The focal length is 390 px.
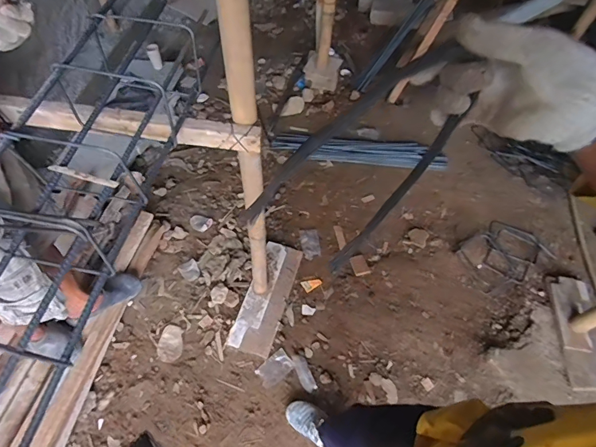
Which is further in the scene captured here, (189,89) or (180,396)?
(189,89)

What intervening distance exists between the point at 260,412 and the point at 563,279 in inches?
56.68

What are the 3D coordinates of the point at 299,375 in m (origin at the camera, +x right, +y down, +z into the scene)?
(0.006, 0.619, 1.599)

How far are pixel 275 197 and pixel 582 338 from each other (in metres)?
1.509

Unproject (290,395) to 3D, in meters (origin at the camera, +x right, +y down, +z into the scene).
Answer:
(-0.031, 0.686, 1.566)

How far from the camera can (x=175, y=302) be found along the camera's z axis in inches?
68.81

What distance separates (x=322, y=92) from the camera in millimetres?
2664

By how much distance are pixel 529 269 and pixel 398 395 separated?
870 mm

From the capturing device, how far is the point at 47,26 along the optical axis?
2.120 m

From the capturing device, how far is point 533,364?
1.591 m

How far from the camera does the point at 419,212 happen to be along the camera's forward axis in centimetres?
203.5

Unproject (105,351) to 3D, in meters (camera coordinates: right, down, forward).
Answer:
(-0.791, 0.523, 1.606)

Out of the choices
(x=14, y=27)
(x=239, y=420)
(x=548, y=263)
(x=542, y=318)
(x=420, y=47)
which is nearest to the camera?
(x=14, y=27)

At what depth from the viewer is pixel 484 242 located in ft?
6.239

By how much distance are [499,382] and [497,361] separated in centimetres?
8.0

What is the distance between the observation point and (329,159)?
2.308 m

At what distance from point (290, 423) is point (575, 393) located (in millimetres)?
1105

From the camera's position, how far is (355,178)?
86.73 inches

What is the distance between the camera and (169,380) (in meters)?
1.562

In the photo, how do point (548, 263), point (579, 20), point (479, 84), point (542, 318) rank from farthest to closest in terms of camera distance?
1. point (579, 20)
2. point (548, 263)
3. point (542, 318)
4. point (479, 84)

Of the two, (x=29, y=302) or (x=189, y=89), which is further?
(x=189, y=89)

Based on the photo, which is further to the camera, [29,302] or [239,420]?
[239,420]

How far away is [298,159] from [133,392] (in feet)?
4.729
